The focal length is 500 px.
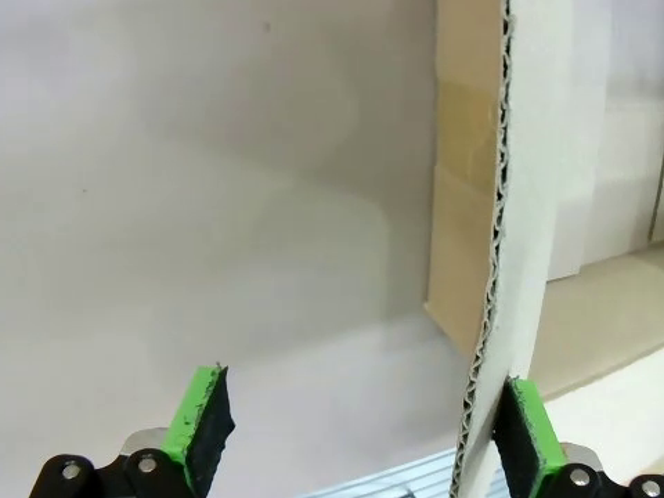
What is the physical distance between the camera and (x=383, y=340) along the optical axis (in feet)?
1.067

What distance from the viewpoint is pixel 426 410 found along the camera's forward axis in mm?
371

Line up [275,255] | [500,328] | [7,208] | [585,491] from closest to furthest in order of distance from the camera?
1. [585,491]
2. [500,328]
3. [7,208]
4. [275,255]

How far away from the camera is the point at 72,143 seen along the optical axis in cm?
21.6

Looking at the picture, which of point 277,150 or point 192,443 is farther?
point 277,150

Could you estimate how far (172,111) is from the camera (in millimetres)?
226

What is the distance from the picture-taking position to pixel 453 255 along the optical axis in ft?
0.909

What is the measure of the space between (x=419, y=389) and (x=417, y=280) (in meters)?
0.096

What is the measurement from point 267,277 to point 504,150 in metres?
0.180

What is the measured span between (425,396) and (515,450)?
23.9cm

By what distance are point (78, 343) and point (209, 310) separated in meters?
0.080

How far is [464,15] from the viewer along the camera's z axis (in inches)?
8.65

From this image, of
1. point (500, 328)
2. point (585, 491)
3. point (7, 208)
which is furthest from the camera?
point (7, 208)

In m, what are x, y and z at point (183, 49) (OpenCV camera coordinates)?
(-0.069, -0.093, 0.215)

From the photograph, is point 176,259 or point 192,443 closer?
point 192,443

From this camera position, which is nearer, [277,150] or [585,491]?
[585,491]

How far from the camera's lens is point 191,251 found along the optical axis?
0.258 m

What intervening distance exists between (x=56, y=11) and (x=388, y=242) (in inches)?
8.59

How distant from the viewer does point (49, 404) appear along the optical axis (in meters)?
0.267

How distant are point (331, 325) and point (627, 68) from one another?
0.886 feet

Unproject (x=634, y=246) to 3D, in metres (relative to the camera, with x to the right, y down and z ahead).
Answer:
(0.253, -0.003, 0.369)

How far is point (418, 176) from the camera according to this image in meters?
0.282

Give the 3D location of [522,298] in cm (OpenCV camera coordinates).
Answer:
(5.6, 1.4, 14.0)
